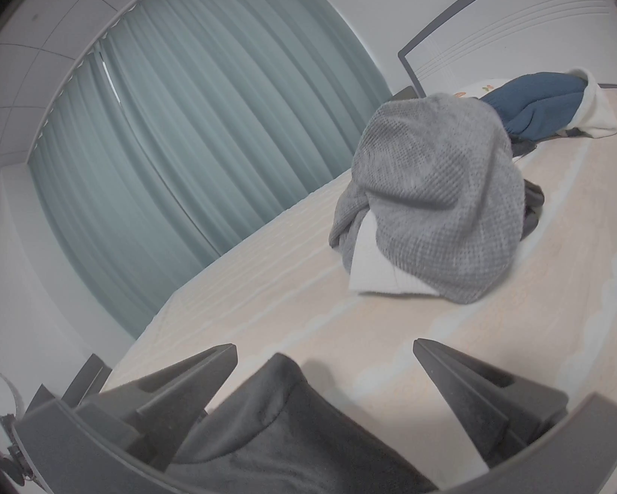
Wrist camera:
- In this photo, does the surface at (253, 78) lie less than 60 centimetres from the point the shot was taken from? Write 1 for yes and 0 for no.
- 0
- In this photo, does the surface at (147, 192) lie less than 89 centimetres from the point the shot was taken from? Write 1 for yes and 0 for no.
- 0
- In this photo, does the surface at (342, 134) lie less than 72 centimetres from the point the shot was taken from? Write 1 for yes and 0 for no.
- 0
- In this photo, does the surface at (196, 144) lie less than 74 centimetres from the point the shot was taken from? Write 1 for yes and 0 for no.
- 0
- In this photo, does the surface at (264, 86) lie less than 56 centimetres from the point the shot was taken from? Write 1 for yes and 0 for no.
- 0
